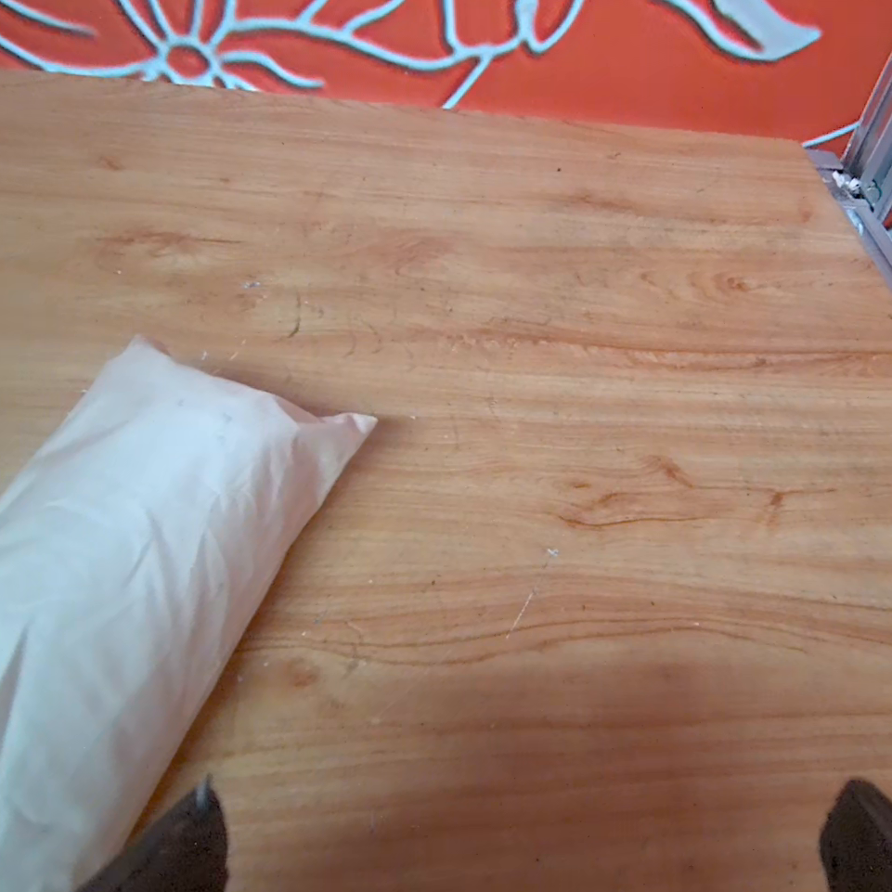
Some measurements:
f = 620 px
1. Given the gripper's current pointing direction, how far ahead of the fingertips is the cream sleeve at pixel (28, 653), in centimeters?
About 3.5 cm
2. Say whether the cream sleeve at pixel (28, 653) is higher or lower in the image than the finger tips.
Higher
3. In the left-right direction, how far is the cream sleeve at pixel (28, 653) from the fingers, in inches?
Left 4.1 in
